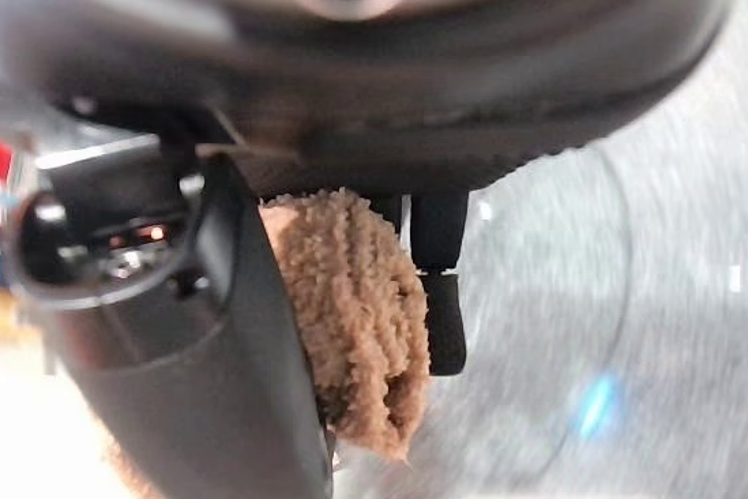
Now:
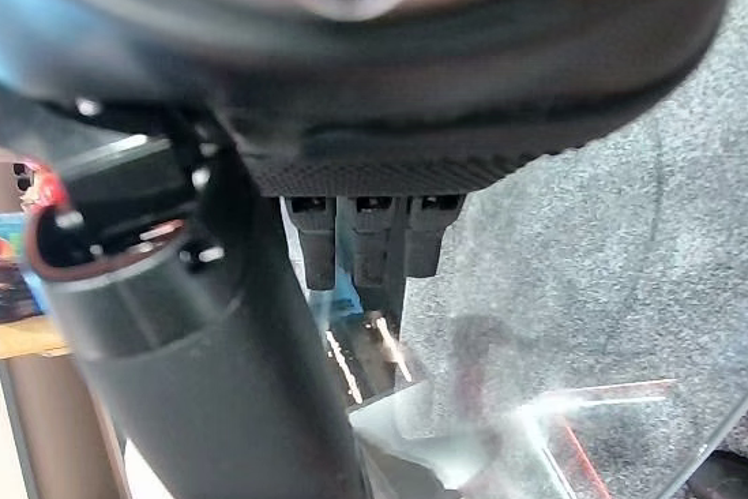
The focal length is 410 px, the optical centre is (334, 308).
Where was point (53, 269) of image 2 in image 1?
on the gripper
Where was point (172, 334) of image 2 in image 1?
on the gripper
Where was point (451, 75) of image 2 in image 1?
on the gripper
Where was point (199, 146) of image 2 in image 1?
on the gripper
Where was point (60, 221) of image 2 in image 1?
on the gripper
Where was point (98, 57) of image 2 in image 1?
on the gripper
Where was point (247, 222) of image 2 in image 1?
on the gripper
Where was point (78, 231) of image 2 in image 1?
on the gripper
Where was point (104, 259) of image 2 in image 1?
on the gripper
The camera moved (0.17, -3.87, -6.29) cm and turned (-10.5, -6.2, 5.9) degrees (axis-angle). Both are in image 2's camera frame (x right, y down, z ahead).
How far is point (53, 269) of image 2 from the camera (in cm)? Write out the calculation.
In image 1: it moves with the camera, so can't triangulate
Depth ≈ 6.3 cm
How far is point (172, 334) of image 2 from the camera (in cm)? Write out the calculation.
In image 1: it moves with the camera, so can't triangulate
Depth ≈ 6.7 cm
